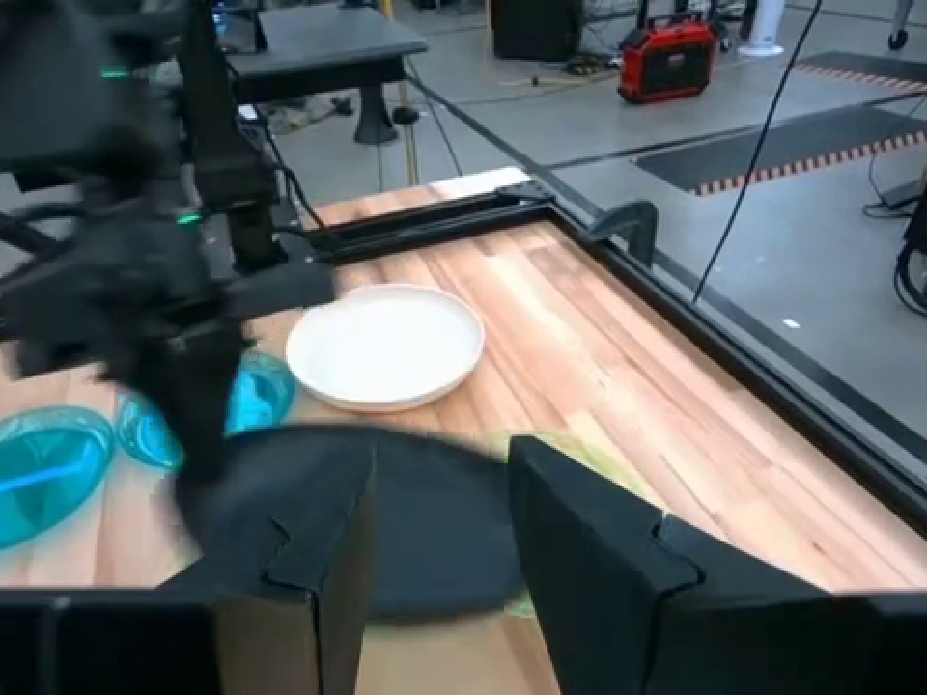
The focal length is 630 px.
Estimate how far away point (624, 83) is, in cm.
363.2
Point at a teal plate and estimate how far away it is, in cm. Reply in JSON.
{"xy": [12, 481], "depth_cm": 50.0}
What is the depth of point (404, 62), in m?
1.075
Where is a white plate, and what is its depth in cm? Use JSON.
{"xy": [385, 346], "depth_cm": 60.6}
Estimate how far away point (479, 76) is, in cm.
436.4
